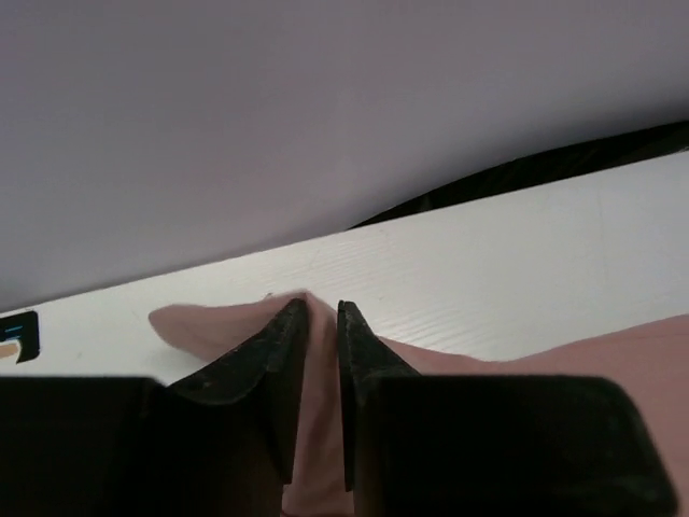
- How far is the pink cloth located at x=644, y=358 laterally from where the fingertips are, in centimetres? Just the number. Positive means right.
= 23.3
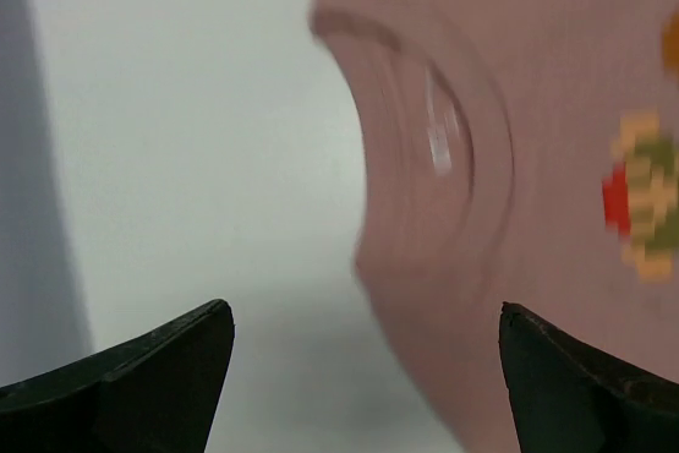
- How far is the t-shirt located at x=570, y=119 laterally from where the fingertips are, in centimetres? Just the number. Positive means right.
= 11.6
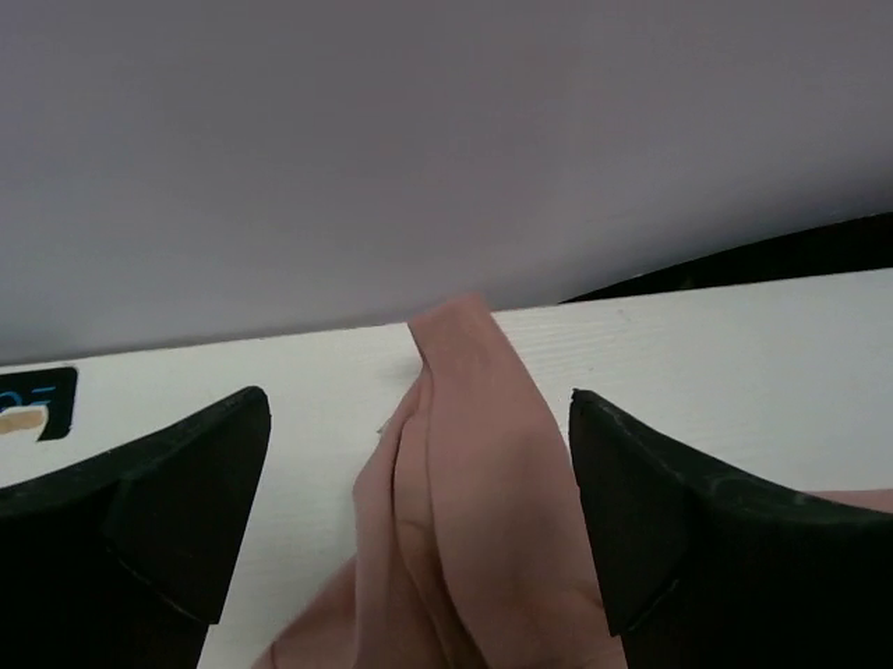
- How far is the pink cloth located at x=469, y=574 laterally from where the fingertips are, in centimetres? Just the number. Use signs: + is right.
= 1.7
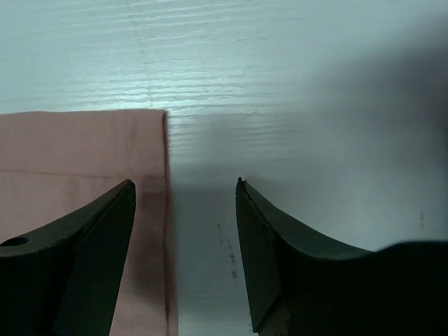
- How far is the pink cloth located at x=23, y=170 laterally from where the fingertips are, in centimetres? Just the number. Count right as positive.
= -9.2
